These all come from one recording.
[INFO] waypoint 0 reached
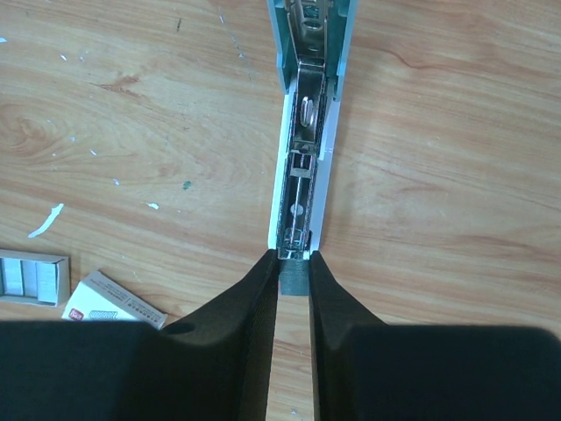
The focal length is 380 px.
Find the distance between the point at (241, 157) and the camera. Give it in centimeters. 22.0 cm
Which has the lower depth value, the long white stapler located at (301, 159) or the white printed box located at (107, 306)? The long white stapler
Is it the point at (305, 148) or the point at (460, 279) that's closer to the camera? The point at (305, 148)
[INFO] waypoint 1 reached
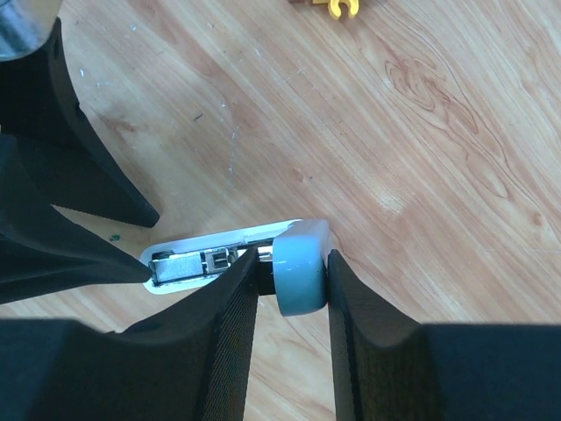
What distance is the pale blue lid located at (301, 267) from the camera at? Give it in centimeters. 12.7 cm
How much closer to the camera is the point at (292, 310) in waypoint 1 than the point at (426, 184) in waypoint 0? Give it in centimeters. 7.5 cm
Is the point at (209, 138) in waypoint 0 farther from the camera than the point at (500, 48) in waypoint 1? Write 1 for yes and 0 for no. 0
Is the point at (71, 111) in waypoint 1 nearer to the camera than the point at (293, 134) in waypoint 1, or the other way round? The point at (71, 111) in waypoint 1
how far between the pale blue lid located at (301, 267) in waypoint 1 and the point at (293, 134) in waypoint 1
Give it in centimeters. 13.5 cm
